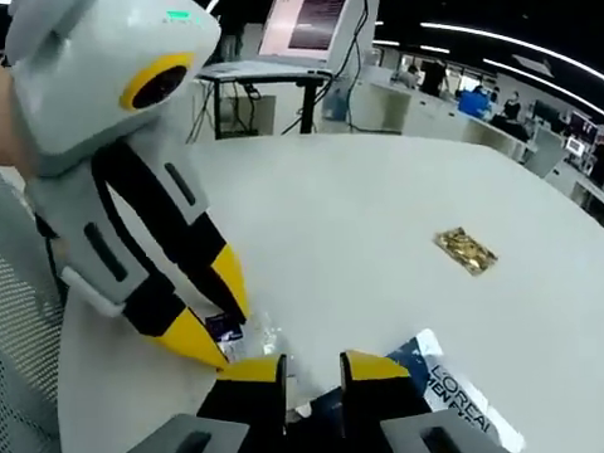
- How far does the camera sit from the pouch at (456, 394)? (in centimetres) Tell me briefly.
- It's about 11.9 cm away.
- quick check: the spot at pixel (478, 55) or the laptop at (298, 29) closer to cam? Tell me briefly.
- That would be the laptop at (298, 29).
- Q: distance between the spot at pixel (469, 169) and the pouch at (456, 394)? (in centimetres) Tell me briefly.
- Looks like 53.1 cm.
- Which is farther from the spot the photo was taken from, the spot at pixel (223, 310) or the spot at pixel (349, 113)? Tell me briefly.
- The spot at pixel (349, 113), by depth.
